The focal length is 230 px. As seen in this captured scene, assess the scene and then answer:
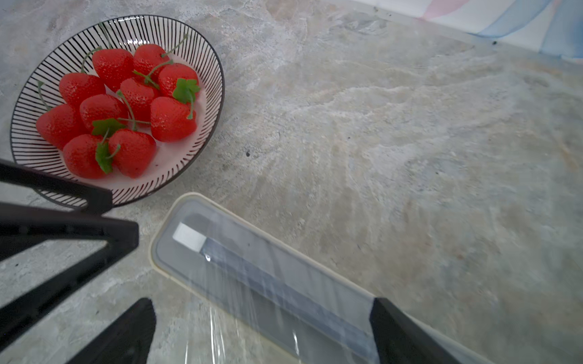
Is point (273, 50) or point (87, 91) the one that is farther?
point (273, 50)

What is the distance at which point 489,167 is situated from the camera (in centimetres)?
24.7

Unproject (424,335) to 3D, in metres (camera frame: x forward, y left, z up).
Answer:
(0.081, -0.043, -0.047)

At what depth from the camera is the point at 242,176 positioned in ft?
0.740

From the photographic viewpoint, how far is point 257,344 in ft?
0.595

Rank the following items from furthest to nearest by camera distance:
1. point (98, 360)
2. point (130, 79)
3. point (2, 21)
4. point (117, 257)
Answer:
point (2, 21) → point (130, 79) → point (117, 257) → point (98, 360)

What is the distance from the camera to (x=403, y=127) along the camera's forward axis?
0.255 meters

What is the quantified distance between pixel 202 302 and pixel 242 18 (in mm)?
317

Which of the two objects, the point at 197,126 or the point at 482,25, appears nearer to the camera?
the point at 197,126

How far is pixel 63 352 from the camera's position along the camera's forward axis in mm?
166

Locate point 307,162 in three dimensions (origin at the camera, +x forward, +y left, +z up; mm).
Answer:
(235, -15, 19)

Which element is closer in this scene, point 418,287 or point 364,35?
point 418,287

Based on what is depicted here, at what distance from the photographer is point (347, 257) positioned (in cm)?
20.9

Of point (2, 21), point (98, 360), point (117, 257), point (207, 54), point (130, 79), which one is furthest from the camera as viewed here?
point (2, 21)

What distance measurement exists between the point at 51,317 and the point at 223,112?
0.234 m

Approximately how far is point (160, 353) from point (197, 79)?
0.232 m

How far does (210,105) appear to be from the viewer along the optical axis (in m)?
0.221

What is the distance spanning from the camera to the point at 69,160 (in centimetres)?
17.6

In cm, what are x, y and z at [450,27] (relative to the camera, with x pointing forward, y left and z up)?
(32.2, -20.6, 18.9)

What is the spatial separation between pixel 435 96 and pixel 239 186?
0.234m

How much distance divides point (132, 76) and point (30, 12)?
0.244 m

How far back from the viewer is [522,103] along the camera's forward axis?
274mm

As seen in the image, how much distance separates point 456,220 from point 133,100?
0.319 metres
